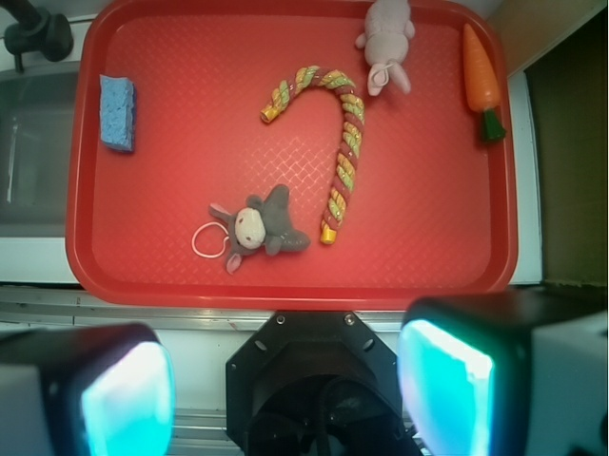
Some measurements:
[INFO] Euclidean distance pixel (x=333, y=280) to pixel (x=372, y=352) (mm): 70
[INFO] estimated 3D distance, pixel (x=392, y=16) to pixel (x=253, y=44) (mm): 131
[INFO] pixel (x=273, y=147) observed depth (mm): 291
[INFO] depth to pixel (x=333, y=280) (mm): 288
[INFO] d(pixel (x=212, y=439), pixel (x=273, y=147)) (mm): 275
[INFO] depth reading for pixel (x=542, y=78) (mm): 295
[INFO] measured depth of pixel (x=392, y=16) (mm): 270
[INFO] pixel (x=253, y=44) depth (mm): 297
